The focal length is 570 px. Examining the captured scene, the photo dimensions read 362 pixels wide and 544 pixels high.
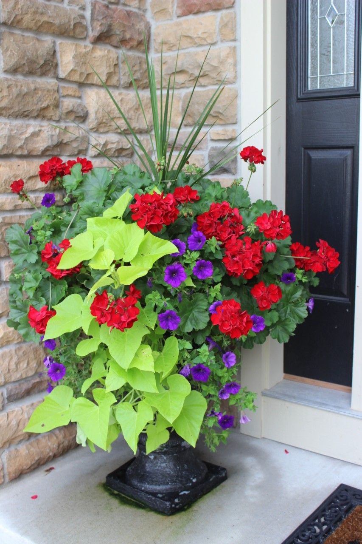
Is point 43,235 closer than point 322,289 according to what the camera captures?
Yes

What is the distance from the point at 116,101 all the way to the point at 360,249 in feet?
3.96

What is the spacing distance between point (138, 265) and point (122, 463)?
3.45 ft

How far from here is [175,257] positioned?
71.9 inches

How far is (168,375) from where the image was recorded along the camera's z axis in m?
1.82

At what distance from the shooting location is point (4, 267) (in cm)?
210

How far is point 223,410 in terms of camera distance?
101 inches

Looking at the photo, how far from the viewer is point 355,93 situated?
220 centimetres

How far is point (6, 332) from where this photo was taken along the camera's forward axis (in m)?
2.12

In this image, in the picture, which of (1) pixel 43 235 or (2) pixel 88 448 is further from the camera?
(2) pixel 88 448

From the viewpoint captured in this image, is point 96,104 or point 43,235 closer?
point 43,235

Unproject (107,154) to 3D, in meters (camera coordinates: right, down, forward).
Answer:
(-0.32, -0.51, 2.49)

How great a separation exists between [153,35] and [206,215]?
1209 mm

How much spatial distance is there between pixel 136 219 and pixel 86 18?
1106 mm

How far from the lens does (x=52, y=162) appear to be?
2.10 metres

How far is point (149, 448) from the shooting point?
1.86m

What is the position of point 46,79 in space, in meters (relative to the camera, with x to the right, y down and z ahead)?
(-0.52, -0.74, 2.19)

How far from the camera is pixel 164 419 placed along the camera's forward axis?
1.84 meters

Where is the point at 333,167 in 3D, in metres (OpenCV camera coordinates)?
(0.62, -0.43, 2.32)

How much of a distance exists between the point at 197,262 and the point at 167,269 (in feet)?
0.33

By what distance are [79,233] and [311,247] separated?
1031 millimetres
